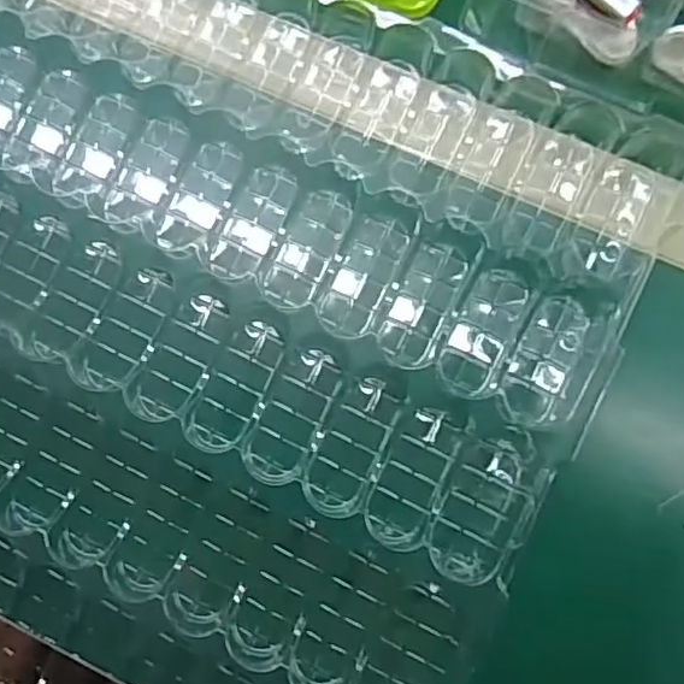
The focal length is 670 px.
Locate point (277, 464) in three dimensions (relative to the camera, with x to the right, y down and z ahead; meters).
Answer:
(-0.034, 0.061, 0.324)

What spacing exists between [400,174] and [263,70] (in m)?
0.090

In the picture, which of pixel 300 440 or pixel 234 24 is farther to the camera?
pixel 234 24

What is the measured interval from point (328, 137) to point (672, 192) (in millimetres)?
167

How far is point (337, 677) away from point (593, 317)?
0.210 meters

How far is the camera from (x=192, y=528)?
313 mm

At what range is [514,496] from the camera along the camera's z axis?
32.9 cm

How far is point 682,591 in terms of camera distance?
1.158 ft

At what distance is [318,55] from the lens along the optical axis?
36.3 cm

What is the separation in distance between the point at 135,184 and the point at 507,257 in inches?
7.53

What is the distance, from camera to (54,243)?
0.335 meters

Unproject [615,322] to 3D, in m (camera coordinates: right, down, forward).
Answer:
(0.126, -0.007, 0.353)

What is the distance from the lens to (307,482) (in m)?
0.324

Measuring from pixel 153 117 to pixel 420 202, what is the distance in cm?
14.6

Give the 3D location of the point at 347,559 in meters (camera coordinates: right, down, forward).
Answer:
(0.000, 0.106, 0.320)

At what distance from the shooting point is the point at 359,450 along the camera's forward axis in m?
0.329

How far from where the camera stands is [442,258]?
35.4cm

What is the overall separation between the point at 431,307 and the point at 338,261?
2.02 inches

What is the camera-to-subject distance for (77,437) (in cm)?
31.5
